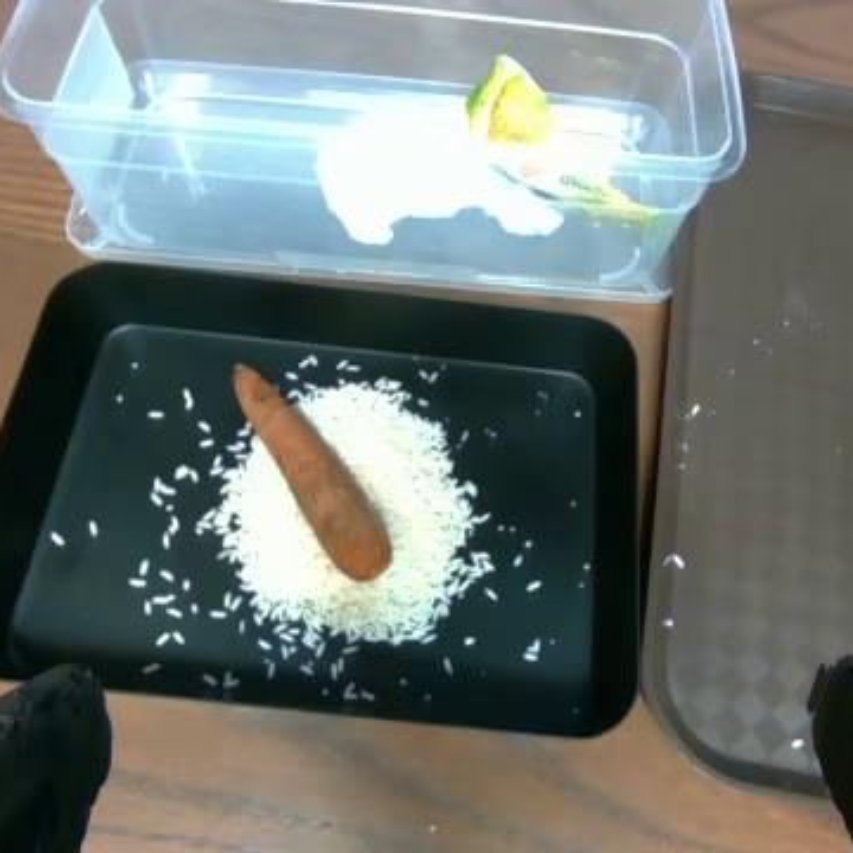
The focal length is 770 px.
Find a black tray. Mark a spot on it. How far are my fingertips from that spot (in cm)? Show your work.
Where the fingertips would meet: pixel (448, 700), depth ≈ 9.5 cm
Black tray: pixel (148, 332), depth ≈ 38.6 cm
Ahead = object depth − fingertip depth = 38.6 − 9.5 = 29.1 cm
Right of the fingertips ≈ -15.4 cm
Down from the fingertips ≈ -8.1 cm
Distance = √(ahead² + right² + down²) = √(29.1² + (-15.4)² + (-8.1)²) = 33.9 cm
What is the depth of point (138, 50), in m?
0.426
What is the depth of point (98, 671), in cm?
31.9
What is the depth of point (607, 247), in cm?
38.4
